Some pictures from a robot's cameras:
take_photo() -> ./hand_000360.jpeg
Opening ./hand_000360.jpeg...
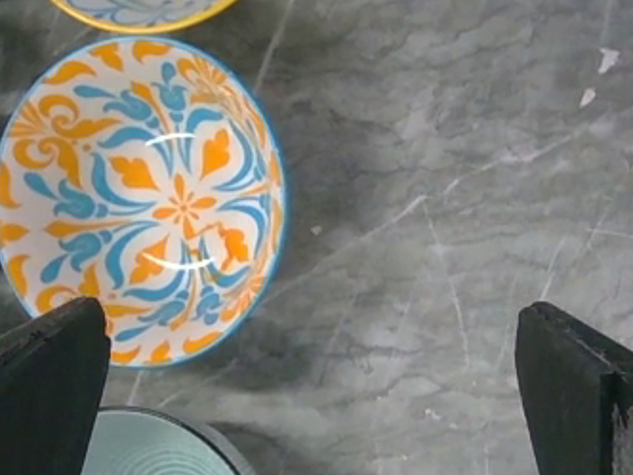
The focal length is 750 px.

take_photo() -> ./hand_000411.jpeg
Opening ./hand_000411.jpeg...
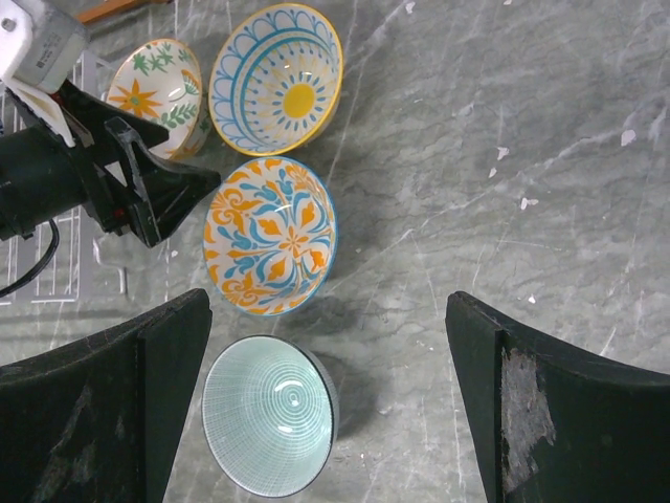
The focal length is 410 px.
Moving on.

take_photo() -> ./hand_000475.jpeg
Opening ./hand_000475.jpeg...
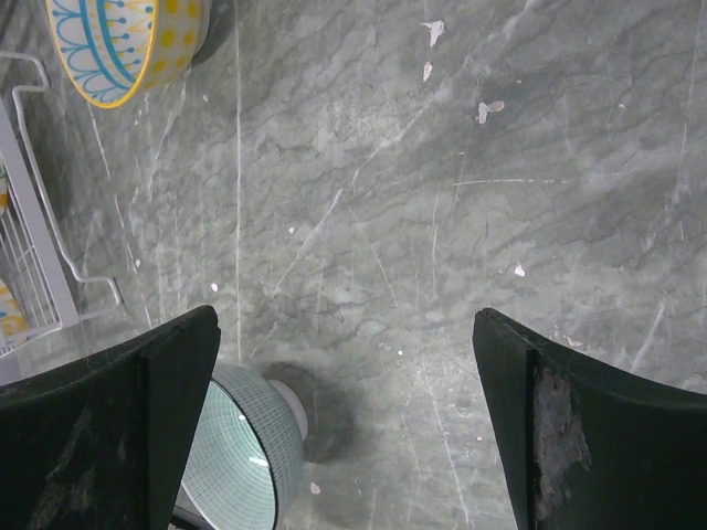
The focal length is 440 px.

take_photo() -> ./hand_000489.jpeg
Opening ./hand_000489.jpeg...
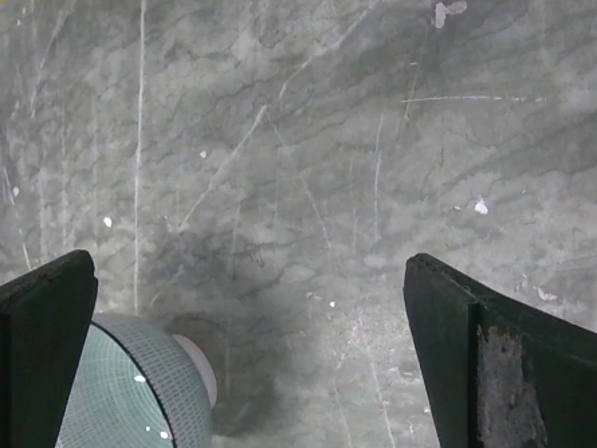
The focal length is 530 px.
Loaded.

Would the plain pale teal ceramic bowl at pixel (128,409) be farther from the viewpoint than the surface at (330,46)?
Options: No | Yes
Yes
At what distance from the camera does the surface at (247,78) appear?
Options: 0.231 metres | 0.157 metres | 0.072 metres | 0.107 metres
0.231 metres
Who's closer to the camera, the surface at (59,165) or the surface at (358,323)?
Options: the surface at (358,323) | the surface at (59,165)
the surface at (358,323)
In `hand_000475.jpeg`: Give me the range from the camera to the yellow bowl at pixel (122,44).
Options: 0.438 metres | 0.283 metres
0.283 metres
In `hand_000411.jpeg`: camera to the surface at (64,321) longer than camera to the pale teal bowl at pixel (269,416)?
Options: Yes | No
Yes
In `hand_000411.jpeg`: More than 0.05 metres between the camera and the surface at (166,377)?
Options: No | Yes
Yes
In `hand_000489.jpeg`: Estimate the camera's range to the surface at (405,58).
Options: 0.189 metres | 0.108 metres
0.189 metres
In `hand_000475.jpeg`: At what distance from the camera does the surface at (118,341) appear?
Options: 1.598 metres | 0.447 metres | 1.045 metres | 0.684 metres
0.447 metres
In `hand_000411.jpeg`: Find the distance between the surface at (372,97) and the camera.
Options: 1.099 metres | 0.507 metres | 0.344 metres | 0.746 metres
0.344 metres
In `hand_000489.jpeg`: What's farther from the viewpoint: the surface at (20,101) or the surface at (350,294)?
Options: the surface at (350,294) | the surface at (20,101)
the surface at (20,101)
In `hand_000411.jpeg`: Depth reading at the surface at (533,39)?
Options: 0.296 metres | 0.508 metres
0.296 metres
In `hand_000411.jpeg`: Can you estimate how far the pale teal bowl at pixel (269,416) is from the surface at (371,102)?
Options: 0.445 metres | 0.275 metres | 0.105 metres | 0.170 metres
0.275 metres
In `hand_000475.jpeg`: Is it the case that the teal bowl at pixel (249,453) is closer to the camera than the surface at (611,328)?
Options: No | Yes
No
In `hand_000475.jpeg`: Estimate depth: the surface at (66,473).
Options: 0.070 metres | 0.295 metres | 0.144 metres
0.070 metres
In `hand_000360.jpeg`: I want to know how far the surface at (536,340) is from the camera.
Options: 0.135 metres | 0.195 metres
0.135 metres
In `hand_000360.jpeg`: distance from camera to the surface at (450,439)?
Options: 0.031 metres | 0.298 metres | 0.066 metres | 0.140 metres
0.298 metres
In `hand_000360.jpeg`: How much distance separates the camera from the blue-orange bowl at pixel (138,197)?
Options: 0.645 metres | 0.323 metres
0.323 metres
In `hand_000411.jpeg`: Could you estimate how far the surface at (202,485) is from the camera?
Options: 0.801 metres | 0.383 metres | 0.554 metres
0.383 metres
